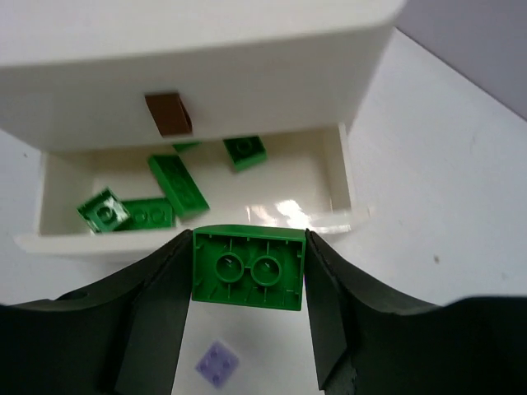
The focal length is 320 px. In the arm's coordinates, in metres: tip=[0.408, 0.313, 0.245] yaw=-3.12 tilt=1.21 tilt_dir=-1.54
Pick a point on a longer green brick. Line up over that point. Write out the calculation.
Longer green brick: at (245, 265)
Spot straight below the gripper: (250, 238)
Gap right in the image ≈ -0.001 m
Gap up in the image ≈ -0.014 m
Image right, in the arm's axes = (cos(yaw), sin(yaw)) = (cos(-3.12), sin(-3.12)) = (-1.000, -0.022)
Image up, in the arm's axes = (-sin(yaw), cos(yaw)) = (0.022, -1.000)
Move = gap right × image right + gap up × image up = -0.001 × (-1.000, -0.022) + (-0.014) × (0.022, -1.000) = (0.001, 0.014) m
Target = tip + move = (0.408, 0.313) + (0.001, 0.014) = (0.409, 0.327) m
Length of the move = √(0.001² + 0.014²) = 0.014 m
Lined up before the move (within 0.02 m)? 0.014 < 0.02, so yes
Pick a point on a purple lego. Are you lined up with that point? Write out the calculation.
Purple lego: at (218, 364)
Spot straight below the gripper: (250, 238)
Gap right in the image ≈ -0.049 m
Gap up in the image ≈ -0.083 m
Image right, in the arm's axes = (cos(yaw), sin(yaw)) = (cos(-3.12), sin(-3.12)) = (-1.000, -0.022)
Image up, in the arm's axes = (-sin(yaw), cos(yaw)) = (0.022, -1.000)
Move = gap right × image right + gap up × image up = -0.049 × (-1.000, -0.022) + (-0.083) × (0.022, -1.000) = (0.047, 0.084) m
Target = tip + move = (0.408, 0.313) + (0.047, 0.084) = (0.455, 0.397) m
Length of the move = √(0.047² + 0.084²) = 0.096 m
Lined up (within 0.02 m)? 0.096 ≥ 0.02, so no
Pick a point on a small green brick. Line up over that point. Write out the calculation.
Small green brick: at (178, 185)
Spot straight below the gripper: (250, 238)
Gap right in the image ≈ -0.074 m
Gap up in the image ≈ 0.074 m
Image right, in the arm's axes = (cos(yaw), sin(yaw)) = (cos(-3.12), sin(-3.12)) = (-1.000, -0.022)
Image up, in the arm's axes = (-sin(yaw), cos(yaw)) = (0.022, -1.000)
Move = gap right × image right + gap up × image up = -0.074 × (-1.000, -0.022) + 0.074 × (0.022, -1.000) = (0.076, -0.072) m
Target = tip + move = (0.408, 0.313) + (0.076, -0.072) = (0.484, 0.241) m
Length of the move = √(0.076² + (-0.072)²) = 0.105 m
Lined up before the move (within 0.02 m)? 0.105 ≥ 0.02, so no
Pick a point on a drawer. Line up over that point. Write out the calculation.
Drawer: at (300, 187)
Spot straight below the gripper: (250, 238)
Gap right in the image ≈ 0.035 m
Gap up in the image ≈ 0.078 m
Image right, in the arm's axes = (cos(yaw), sin(yaw)) = (cos(-3.12), sin(-3.12)) = (-1.000, -0.022)
Image up, in the arm's axes = (-sin(yaw), cos(yaw)) = (0.022, -1.000)
Move = gap right × image right + gap up × image up = 0.035 × (-1.000, -0.022) + 0.078 × (0.022, -1.000) = (-0.033, -0.079) m
Target = tip + move = (0.408, 0.313) + (-0.033, -0.079) = (0.375, 0.234) m
Length of the move = √((-0.033)² + (-0.079)²) = 0.086 m
Lined up before the move (within 0.02 m)? 0.086 ≥ 0.02, so no
